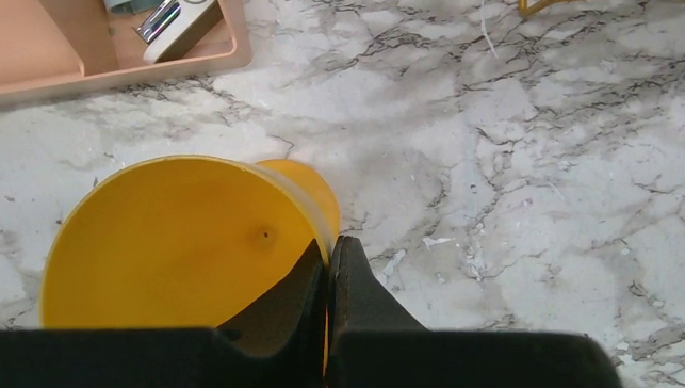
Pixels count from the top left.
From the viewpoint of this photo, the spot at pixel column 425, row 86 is 28.9 cm away.
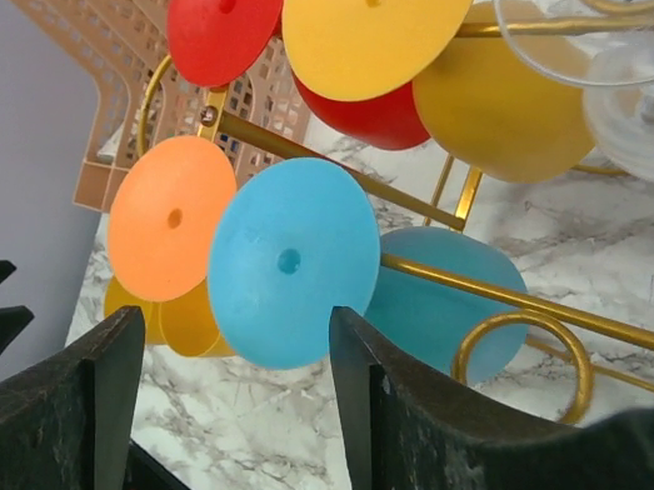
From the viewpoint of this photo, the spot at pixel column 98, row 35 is 65.5 cm away.
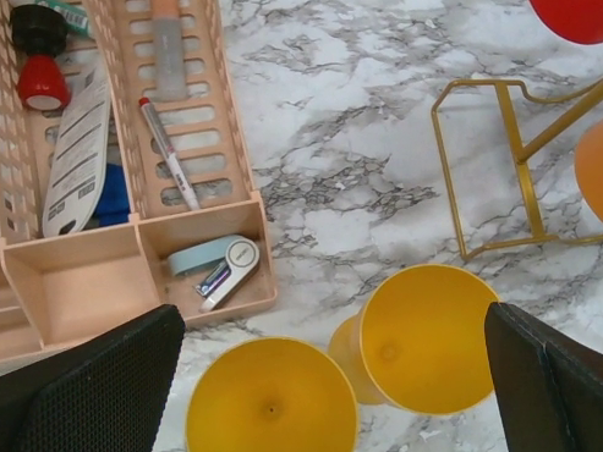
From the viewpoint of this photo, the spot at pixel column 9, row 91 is 43.0 cm away.
